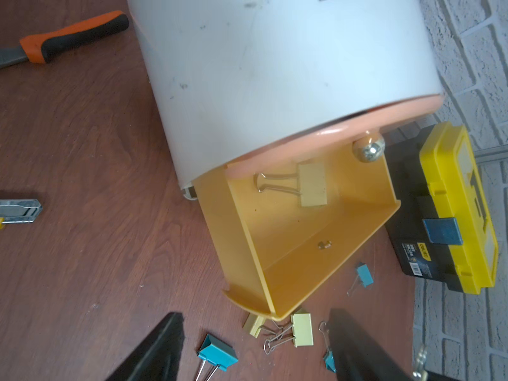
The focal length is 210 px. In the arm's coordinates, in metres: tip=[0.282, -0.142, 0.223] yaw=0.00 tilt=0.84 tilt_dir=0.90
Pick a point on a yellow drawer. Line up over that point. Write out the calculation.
Yellow drawer: pixel (268, 233)
Where the gripper would land: (162, 260)
Offset right in the image ~ 0.086 m
Offset up in the image ~ 0.031 m
Image right, in the arm's axes = (cos(yaw), sin(yaw)) = (cos(0.00), sin(0.00)) = (1.000, 0.000)
Image up, in the arm's axes = (-sin(yaw), cos(yaw)) = (0.000, 1.000)
Move = offset right * image right + offset up * image up = 0.086 * (1.000, 0.000) + 0.031 * (0.000, 1.000) = (0.086, 0.031) m
Target = tip + move = (0.282, -0.142) + (0.086, 0.031) = (0.368, -0.111) m
Length of the move = sqrt(0.086**2 + 0.031**2) = 0.091 m
Lined up already (within 0.02 m)? 0.091 >= 0.02, so no
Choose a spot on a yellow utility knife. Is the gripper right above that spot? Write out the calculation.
Yellow utility knife: pixel (10, 210)
Where the gripper would land: (162, 260)
Offset right in the image ~ -0.133 m
Offset up in the image ~ 0.052 m
Image right, in the arm's axes = (cos(yaw), sin(yaw)) = (cos(0.00), sin(0.00)) = (1.000, 0.000)
Image up, in the arm's axes = (-sin(yaw), cos(yaw)) = (0.000, 1.000)
Move = offset right * image right + offset up * image up = -0.133 * (1.000, 0.000) + 0.052 * (0.000, 1.000) = (-0.133, 0.052) m
Target = tip + move = (0.282, -0.142) + (-0.133, 0.052) = (0.149, -0.090) m
Length of the move = sqrt((-0.133)**2 + 0.052**2) = 0.143 m
Lined up (within 0.02 m)? 0.143 >= 0.02, so no
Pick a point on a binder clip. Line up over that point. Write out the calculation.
Binder clip: pixel (215, 352)
Where the gripper would land: (162, 260)
Offset right in the image ~ 0.069 m
Offset up in the image ~ -0.114 m
Image right, in the arm's axes = (cos(yaw), sin(yaw)) = (cos(0.00), sin(0.00)) = (1.000, 0.000)
Image up, in the arm's axes = (-sin(yaw), cos(yaw)) = (0.000, 1.000)
Move = offset right * image right + offset up * image up = 0.069 * (1.000, 0.000) + (-0.114) * (0.000, 1.000) = (0.069, -0.114) m
Target = tip + move = (0.282, -0.142) + (0.069, -0.114) = (0.351, -0.256) m
Length of the move = sqrt(0.069**2 + (-0.114)**2) = 0.133 m
Lined up already (within 0.02 m)? 0.133 >= 0.02, so no
